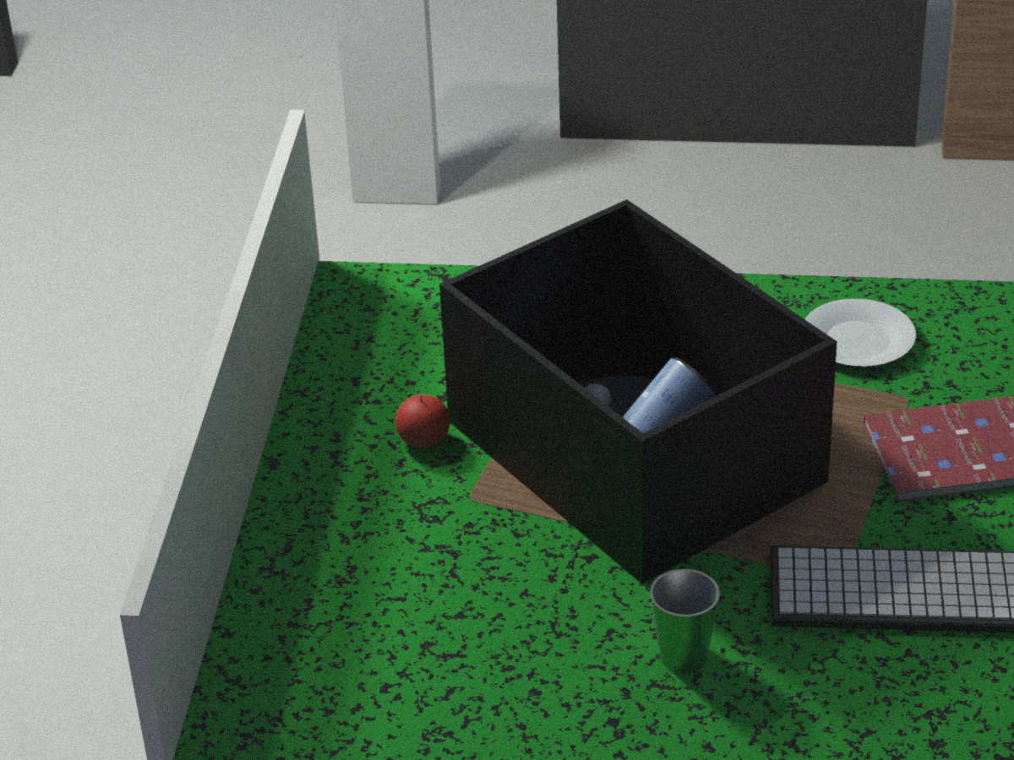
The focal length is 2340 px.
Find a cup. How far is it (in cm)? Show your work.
Location: (684, 617)
Edge pixels: (670, 669), (689, 569)
Span in the image = √((689 − 670)² + (669 − 569)²) = 102 px
Real span ≈ 11.6 cm
Depth = focal length × real span / span in the image = 2340 × 11.6 / 102 = 266.1 cm
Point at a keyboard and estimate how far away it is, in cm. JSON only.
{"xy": [892, 589], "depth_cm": 275.1}
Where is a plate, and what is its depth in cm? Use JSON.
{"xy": [864, 330], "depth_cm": 317.1}
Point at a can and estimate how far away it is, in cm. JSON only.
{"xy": [669, 396], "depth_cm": 291.8}
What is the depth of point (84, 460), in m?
4.16
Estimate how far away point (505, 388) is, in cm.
288.3
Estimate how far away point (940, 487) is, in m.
2.89
